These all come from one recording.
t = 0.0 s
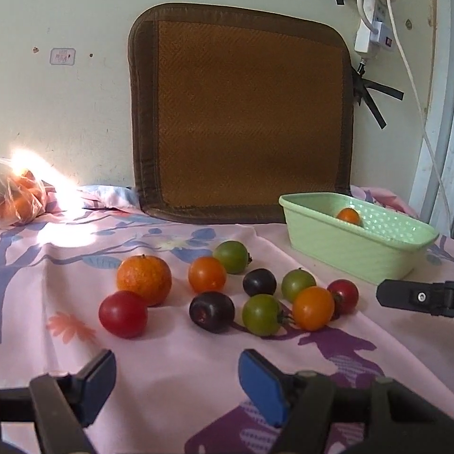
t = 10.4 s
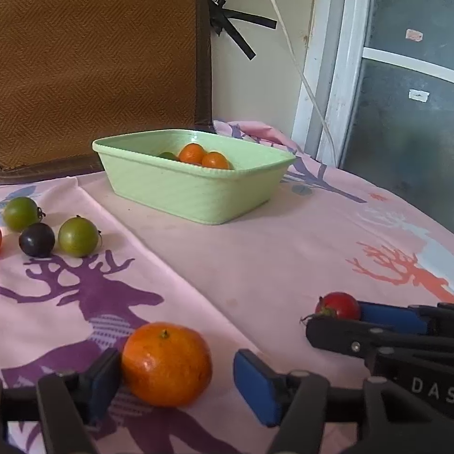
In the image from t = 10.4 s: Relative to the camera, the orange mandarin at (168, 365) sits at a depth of 5 inches.
